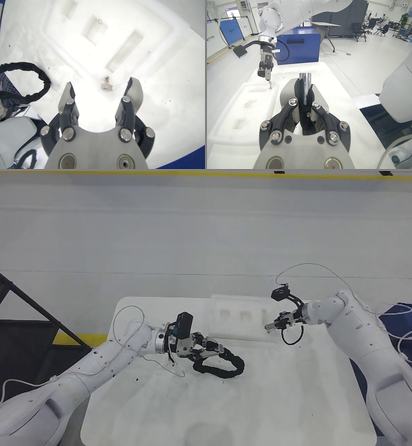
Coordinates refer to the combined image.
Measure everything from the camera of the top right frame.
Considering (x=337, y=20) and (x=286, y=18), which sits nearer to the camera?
(x=286, y=18)

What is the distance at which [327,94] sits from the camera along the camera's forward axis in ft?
1.342

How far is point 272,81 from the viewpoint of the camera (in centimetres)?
50.4

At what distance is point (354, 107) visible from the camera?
0.342 m

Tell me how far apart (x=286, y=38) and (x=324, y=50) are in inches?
92.43

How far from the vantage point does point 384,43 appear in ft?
10.667

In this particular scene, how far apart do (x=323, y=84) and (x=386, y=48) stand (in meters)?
4.096

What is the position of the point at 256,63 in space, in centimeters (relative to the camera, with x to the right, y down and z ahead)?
(-129.8, -59.4, 201.2)

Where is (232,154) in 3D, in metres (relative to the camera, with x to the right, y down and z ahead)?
(-0.238, 0.224, 0.218)

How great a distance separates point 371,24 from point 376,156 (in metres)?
6.371

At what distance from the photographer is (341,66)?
1.840 m

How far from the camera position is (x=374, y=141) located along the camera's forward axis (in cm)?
24.0

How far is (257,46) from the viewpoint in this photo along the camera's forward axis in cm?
305.9

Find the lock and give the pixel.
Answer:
(304,78)

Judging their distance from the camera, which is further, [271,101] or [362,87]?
[362,87]

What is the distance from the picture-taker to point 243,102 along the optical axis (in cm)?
34.2

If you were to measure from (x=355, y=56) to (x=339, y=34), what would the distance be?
2.231 meters

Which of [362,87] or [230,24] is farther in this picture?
[230,24]
